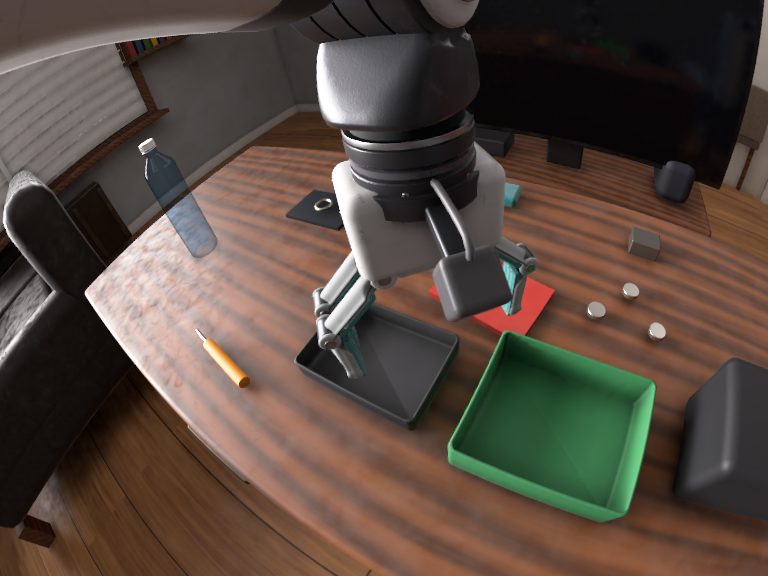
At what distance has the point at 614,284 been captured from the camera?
48.0cm

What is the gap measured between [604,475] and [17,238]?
1.55 metres

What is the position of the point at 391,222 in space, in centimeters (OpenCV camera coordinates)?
(0.4, -3.1, 16.4)

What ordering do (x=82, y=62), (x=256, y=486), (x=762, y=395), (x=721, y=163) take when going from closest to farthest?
(x=762, y=395)
(x=256, y=486)
(x=721, y=163)
(x=82, y=62)

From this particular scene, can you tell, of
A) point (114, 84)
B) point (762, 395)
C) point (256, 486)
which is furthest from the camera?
point (114, 84)

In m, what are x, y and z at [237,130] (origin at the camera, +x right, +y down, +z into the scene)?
(-1.491, -1.603, 3.168)

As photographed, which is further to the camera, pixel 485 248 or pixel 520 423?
pixel 520 423

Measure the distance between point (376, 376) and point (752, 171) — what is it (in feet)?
10.29

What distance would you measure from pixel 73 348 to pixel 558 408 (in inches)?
58.84

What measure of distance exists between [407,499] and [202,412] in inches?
12.47

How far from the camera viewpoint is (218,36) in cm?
252.5

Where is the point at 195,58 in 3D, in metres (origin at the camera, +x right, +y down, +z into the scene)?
(-1.715, -2.088, 2.447)

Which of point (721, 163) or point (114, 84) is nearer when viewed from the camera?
point (721, 163)

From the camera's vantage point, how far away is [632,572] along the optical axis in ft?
0.73

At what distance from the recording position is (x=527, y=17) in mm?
939

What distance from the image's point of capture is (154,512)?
40.11 inches

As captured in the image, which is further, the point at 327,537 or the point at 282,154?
the point at 282,154

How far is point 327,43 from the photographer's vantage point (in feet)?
0.41

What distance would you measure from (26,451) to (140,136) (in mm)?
2555

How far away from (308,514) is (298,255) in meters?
0.45

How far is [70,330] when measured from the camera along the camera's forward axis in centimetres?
94.1

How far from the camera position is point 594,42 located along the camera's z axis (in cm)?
87.3

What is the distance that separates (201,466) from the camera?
115.3 centimetres
